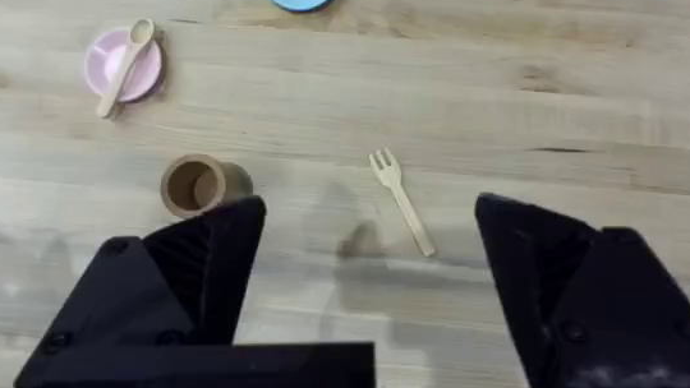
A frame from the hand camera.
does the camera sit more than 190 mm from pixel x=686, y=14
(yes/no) Yes.
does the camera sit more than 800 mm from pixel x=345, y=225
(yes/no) No.
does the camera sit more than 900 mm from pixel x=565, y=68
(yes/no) No.
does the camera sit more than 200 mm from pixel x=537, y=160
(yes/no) Yes.
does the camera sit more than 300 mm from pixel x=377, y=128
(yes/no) Yes.
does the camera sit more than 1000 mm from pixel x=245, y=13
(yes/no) No.
